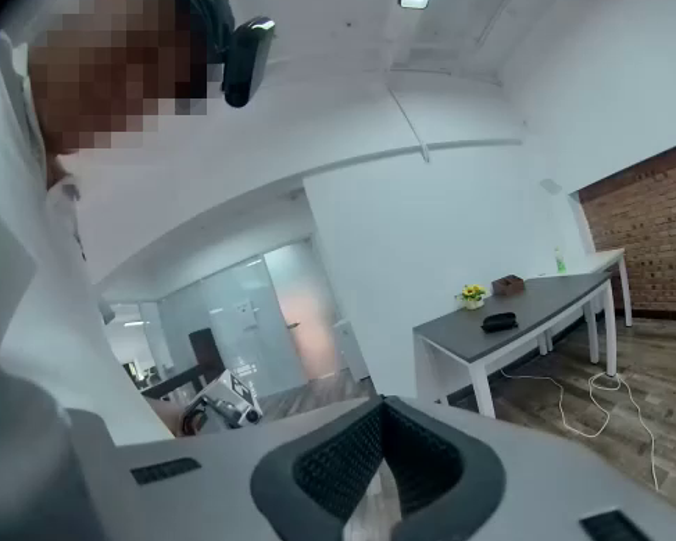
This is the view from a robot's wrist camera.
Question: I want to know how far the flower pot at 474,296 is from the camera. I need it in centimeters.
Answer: 123 centimetres

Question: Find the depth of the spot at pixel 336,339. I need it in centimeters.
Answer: 343 centimetres

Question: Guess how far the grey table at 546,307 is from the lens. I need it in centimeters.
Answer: 73 centimetres

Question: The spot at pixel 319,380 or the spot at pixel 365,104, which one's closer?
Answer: the spot at pixel 365,104

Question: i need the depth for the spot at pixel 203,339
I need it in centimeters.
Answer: 162 centimetres

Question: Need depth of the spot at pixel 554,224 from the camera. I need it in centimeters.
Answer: 141 centimetres

